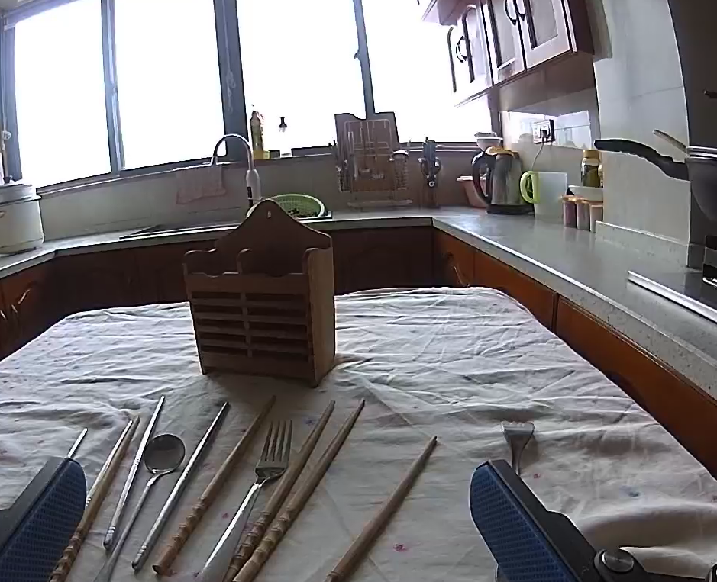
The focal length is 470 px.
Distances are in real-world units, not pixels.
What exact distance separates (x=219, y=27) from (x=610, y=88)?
1.950 m

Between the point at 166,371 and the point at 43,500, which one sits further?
the point at 166,371

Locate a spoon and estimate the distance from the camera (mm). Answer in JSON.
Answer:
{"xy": [163, 451], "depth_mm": 325}

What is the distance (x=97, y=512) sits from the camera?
26.4cm

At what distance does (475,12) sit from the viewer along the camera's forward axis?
157.5cm

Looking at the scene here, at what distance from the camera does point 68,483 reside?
0.271 ft

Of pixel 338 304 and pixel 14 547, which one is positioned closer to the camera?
pixel 14 547

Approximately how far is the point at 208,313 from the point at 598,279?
0.558 m

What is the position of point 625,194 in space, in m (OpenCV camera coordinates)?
(0.623, -0.228, 0.944)

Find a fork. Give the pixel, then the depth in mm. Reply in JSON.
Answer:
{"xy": [269, 461], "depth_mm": 340}

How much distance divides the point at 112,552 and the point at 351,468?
0.180m

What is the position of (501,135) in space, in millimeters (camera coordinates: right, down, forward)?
(758, -801, 2273)

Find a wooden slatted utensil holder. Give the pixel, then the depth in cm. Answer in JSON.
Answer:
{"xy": [262, 309], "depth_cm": 47.2}

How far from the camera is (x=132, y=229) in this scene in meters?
2.069

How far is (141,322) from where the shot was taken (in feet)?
2.313

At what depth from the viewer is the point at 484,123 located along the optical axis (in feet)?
7.439

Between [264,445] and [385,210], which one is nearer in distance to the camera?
[264,445]

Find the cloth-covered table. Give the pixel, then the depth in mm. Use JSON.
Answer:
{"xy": [456, 381], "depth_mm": 468}

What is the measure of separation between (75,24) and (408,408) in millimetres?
2775

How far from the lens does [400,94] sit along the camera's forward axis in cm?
224.5

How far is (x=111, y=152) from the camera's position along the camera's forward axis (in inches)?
86.01

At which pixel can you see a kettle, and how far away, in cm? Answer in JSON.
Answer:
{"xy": [499, 178], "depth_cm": 165.2}
